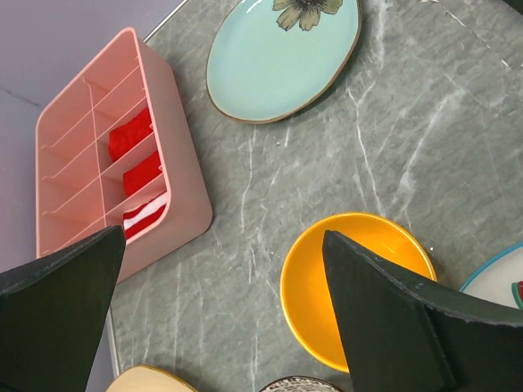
how far is the orange bowl seen at (x=312, y=286) off the gripper centerline, left or right, in centimetres? Positive means left.
-7
